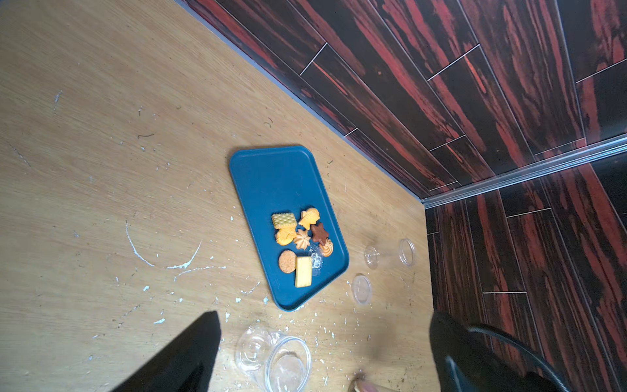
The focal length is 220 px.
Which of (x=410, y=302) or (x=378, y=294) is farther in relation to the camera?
(x=410, y=302)

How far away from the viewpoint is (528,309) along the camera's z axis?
61.1 cm

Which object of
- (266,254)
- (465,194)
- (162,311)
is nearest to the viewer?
(162,311)

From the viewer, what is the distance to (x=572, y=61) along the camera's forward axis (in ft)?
1.528

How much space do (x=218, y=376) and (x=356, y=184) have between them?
20.76 inches

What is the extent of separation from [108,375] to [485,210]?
3.302 ft

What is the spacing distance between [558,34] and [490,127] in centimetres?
23.7

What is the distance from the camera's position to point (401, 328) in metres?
0.626

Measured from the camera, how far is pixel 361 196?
0.679 metres

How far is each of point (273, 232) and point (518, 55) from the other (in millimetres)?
625

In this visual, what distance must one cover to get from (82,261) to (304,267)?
0.323m

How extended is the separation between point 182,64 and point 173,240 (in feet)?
1.035

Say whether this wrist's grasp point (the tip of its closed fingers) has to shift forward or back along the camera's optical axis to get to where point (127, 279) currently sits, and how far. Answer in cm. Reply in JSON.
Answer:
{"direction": "forward", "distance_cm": 19.2}

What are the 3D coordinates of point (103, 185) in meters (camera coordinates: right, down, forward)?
(-0.295, -0.017, 0.298)

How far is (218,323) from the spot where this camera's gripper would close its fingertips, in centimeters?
4.5

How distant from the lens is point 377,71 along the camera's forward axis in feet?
1.751

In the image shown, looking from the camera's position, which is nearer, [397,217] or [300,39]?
[300,39]

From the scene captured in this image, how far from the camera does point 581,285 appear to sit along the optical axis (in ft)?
1.830

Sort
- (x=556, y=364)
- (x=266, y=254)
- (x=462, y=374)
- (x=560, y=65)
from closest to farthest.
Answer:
(x=462, y=374) < (x=266, y=254) < (x=560, y=65) < (x=556, y=364)

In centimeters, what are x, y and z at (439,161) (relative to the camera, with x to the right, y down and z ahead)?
(42.0, -12.3, 78.4)

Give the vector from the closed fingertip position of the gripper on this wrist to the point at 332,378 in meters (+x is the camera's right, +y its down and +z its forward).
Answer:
(0.022, 0.287, 0.345)

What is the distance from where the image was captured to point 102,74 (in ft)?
1.089

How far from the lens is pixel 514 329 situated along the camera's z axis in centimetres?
61.8

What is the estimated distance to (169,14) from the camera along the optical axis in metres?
0.433

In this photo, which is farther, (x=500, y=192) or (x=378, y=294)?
(x=500, y=192)

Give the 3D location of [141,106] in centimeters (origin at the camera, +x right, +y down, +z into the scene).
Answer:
(-29.0, -14.0, 35.4)

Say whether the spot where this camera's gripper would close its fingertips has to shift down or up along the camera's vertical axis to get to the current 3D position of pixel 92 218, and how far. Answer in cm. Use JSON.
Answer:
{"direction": "up", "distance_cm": 2.6}
